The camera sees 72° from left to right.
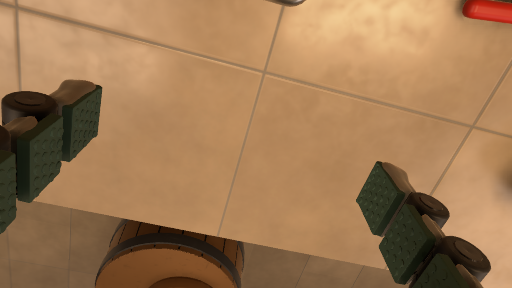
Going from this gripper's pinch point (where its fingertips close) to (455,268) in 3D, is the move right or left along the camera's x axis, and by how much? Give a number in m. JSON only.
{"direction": "right", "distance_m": 0.064}

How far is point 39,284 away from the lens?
6.250 feet

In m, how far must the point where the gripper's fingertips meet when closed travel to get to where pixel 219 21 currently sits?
0.31

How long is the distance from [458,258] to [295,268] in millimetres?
1877

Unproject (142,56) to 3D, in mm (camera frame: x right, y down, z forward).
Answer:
(-141, -109, 438)

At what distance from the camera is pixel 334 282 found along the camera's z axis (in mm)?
1920

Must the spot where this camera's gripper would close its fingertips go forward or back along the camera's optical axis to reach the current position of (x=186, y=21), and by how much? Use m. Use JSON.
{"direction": "forward", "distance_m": 0.270}

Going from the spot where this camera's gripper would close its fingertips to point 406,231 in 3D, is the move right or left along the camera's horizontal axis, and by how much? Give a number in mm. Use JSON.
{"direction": "right", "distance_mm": 59}

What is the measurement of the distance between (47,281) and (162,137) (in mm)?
1875

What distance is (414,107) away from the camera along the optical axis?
0.47 m

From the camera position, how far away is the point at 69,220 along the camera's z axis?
1701 mm

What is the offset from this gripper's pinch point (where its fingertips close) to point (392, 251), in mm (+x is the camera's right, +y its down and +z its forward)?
(56, 37, -23)

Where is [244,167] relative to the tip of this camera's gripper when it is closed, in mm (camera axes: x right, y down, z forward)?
(-10, 33, 366)

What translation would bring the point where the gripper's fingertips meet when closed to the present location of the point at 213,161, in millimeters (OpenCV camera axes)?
(-55, 24, 360)

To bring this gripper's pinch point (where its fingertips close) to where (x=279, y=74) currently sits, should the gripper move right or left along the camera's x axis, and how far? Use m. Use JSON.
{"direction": "right", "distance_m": 0.037}

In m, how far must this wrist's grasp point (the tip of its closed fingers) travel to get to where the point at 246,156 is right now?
0.36

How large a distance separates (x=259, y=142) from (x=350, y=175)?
14.7 cm

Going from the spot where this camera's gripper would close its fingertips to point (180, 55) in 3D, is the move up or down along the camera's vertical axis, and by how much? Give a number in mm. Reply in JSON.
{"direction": "up", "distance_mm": 112}

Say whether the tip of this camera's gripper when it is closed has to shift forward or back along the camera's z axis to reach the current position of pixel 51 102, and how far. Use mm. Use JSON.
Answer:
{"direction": "back", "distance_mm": 37}

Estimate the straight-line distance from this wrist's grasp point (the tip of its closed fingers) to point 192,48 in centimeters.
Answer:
31.7
